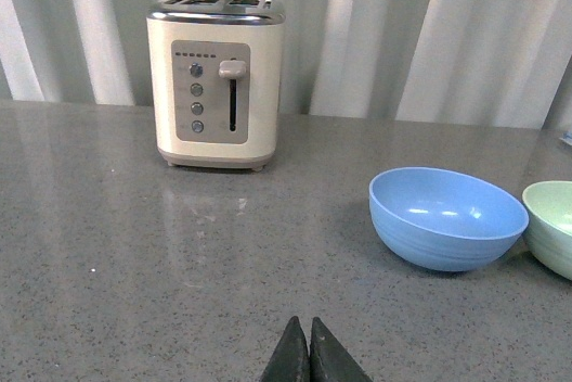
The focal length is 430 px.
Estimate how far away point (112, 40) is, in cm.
72.8
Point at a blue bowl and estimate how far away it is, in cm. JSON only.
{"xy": [445, 219], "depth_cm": 43.1}
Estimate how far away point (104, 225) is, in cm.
43.3
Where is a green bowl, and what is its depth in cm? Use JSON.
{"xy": [554, 238], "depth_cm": 35.3}
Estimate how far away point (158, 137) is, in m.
0.53
